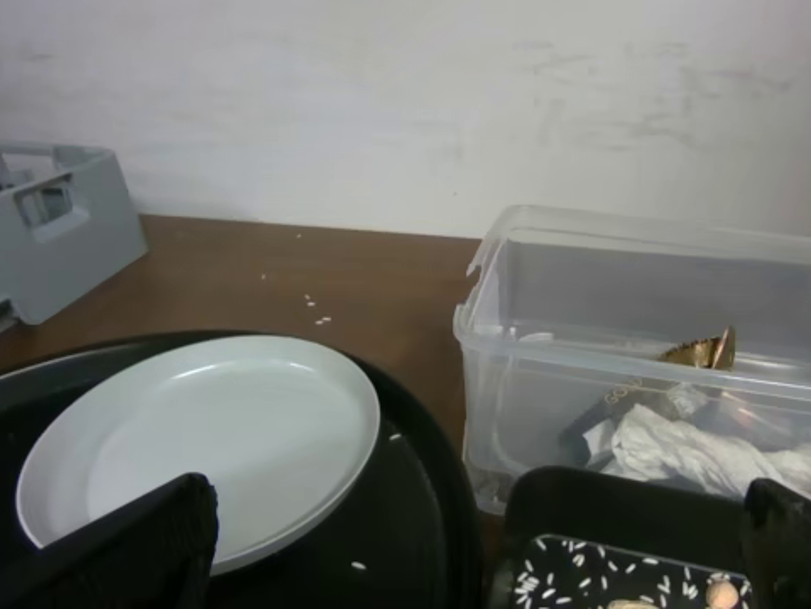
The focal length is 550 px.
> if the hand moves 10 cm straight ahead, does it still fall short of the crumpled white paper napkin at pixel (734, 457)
yes
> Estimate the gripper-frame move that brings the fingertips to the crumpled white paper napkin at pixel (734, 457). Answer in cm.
Go 13.1 cm right, 11.6 cm down and 15.0 cm forward.
